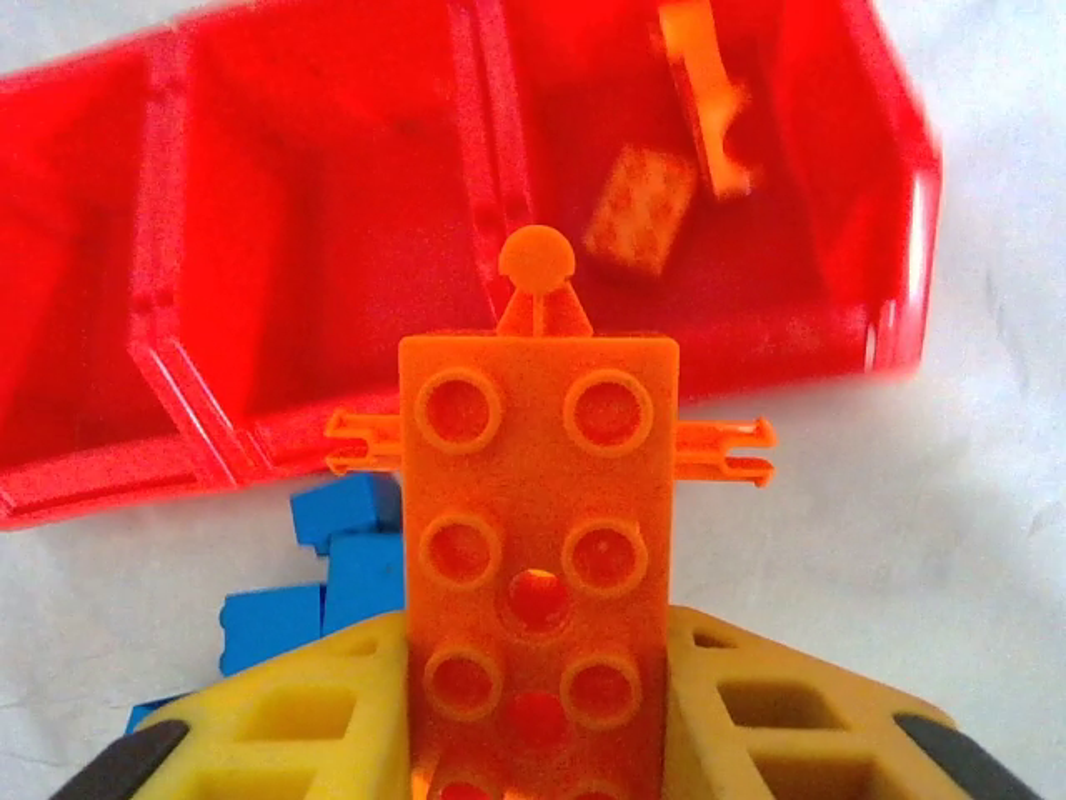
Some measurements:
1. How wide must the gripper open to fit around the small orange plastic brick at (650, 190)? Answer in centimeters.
Close to 3 cm.
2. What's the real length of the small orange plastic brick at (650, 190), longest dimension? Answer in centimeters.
My estimate is 5 cm.
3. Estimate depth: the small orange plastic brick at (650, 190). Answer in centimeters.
26 cm from the camera.
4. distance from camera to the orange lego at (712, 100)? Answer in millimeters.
It's 246 mm away.
